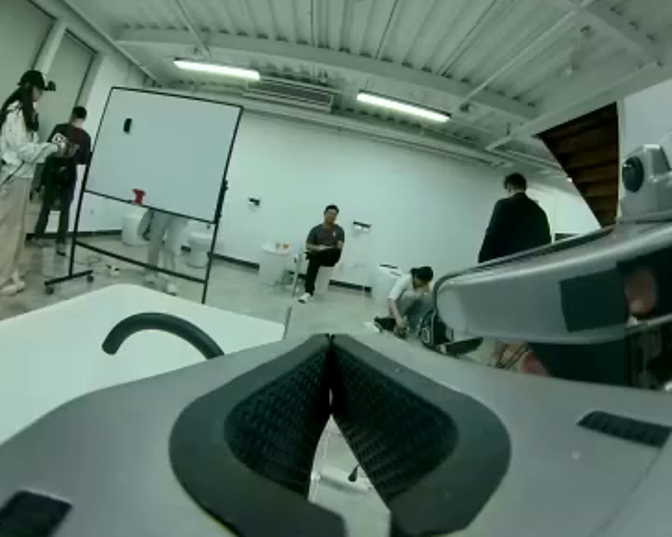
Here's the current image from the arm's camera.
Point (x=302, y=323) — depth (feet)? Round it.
13
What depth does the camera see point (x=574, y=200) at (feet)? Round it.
17
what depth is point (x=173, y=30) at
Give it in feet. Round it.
9
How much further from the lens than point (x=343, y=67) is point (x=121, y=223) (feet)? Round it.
3
